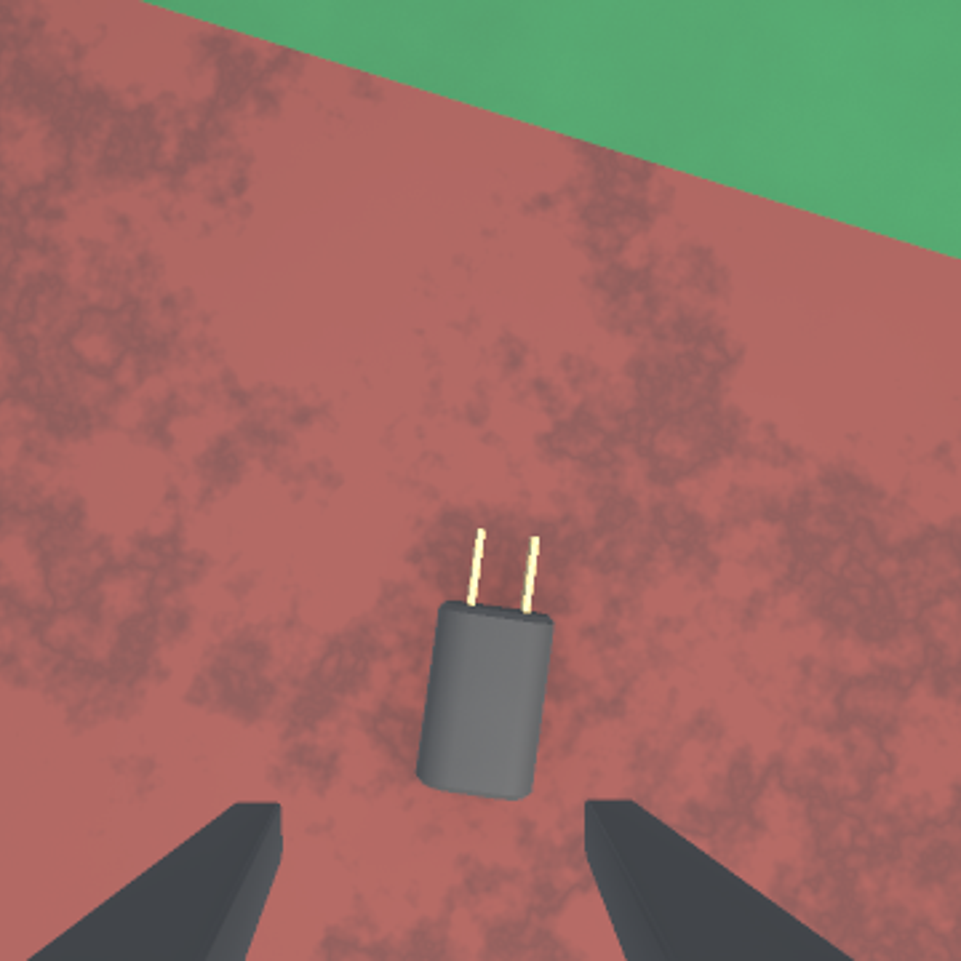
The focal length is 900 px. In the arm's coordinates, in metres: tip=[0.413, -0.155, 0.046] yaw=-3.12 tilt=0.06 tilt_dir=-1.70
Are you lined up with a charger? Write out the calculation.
Charger: at (487, 692)
Going straight down, the gripper lands at: (430, 756)
Gap right in the image ≈ 0.013 m
Gap up in the image ≈ 0.015 m
Image right, in the arm's axes = (cos(yaw), sin(yaw)) = (cos(-3.12), sin(-3.12)) = (-1.000, -0.022)
Image up, in the arm's axes = (-sin(yaw), cos(yaw)) = (0.022, -1.000)
Move = gap right * image right + gap up * image up = 0.013 * (-1.000, -0.022) + 0.015 * (0.022, -1.000) = (-0.013, -0.015) m
New position = tip + move = (0.413, -0.155) + (-0.013, -0.015) = (0.400, -0.170) m
Length of the move = sqrt((-0.013)^2 + (-0.015)^2) = 0.01985 m
Lined up (within 0.02 m)? 0.01985 < 0.02, so yes
